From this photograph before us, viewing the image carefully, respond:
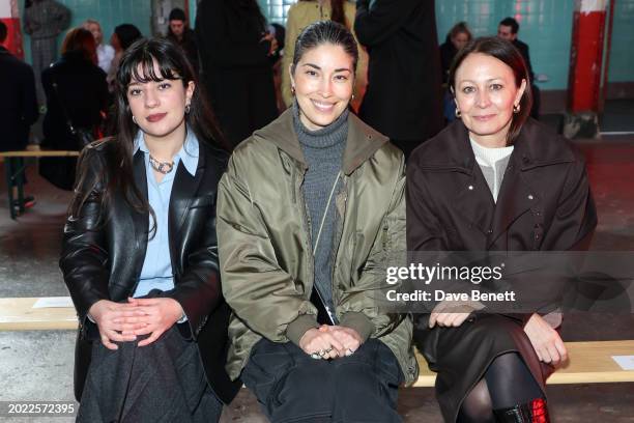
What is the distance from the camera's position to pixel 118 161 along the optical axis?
2832 millimetres

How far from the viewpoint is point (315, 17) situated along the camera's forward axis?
5.20 m

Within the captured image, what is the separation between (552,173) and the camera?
272cm

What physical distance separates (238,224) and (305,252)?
0.81 ft

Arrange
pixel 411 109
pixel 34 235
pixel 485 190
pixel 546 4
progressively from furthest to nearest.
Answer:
pixel 546 4 > pixel 34 235 > pixel 411 109 > pixel 485 190

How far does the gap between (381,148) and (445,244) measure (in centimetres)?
41

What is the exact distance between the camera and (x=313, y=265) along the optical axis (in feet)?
8.73

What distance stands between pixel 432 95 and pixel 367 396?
245cm

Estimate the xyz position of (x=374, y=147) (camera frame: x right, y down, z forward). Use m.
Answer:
(0.20, -0.22, 2.71)

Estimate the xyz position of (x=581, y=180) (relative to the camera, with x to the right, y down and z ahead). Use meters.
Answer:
(0.92, -0.11, 2.74)

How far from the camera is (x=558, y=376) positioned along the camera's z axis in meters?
2.65

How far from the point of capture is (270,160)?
2.68 metres

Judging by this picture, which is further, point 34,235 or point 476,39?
point 34,235

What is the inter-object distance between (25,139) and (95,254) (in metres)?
4.33

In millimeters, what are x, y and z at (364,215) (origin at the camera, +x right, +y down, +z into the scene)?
(160, 12, 2666)

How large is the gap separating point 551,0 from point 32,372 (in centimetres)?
1059

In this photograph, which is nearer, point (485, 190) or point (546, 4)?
point (485, 190)

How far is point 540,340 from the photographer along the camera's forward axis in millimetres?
2527

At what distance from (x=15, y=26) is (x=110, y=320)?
910 centimetres

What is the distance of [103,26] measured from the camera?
11.5 metres

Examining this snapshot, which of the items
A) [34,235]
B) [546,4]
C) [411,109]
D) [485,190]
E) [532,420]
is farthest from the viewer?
[546,4]

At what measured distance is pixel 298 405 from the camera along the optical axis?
89.1 inches

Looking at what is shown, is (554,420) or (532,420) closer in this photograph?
(532,420)
